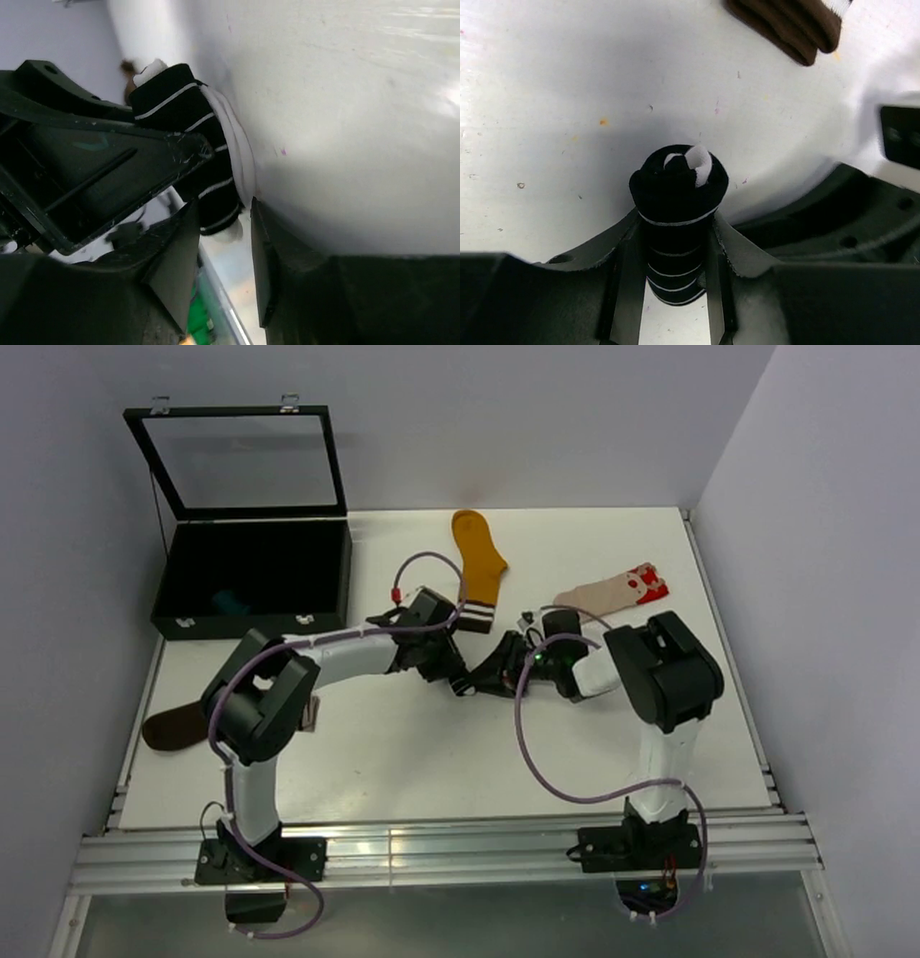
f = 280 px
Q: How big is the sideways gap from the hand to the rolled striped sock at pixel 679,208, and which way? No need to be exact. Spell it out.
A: right: three millimetres
